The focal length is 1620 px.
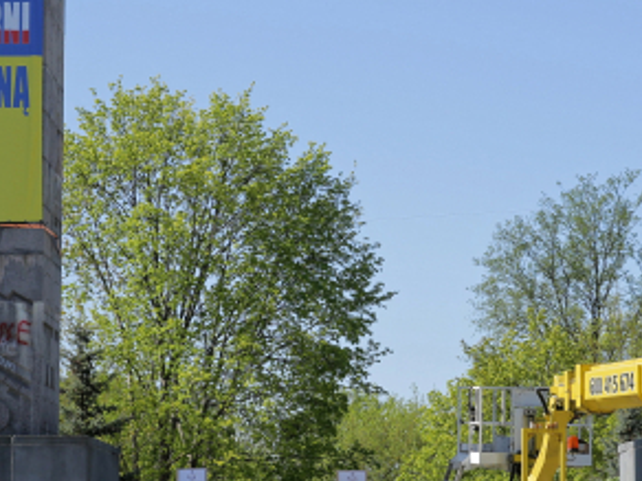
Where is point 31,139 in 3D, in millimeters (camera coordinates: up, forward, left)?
(1480, 23866, 4228)

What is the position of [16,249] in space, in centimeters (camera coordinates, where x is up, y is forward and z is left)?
(-13, 2366, 441)

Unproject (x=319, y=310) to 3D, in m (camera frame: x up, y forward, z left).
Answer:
(-1.95, 44.87, 0.03)

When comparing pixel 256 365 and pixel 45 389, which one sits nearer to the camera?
pixel 45 389

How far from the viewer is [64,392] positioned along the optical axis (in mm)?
43913

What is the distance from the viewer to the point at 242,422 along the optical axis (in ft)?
144

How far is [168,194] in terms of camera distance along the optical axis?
45411 mm

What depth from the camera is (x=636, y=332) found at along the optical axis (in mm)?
56333

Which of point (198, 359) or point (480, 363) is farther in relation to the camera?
point (480, 363)

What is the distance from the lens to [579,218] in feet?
191

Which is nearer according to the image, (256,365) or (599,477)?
(256,365)

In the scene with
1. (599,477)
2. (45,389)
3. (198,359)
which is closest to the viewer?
(45,389)

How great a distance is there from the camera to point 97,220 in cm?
4532

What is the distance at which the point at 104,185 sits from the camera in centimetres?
4581

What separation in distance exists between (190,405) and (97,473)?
19.0m

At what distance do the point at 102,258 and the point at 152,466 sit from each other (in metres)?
5.99

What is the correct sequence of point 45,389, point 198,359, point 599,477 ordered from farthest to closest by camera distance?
point 599,477 → point 198,359 → point 45,389

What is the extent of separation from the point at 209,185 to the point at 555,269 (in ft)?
58.0

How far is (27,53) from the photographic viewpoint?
24.0 metres

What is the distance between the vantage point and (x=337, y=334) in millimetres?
45108

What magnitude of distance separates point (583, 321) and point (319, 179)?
51.1 ft

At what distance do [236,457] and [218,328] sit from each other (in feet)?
11.9

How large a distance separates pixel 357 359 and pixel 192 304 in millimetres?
4875
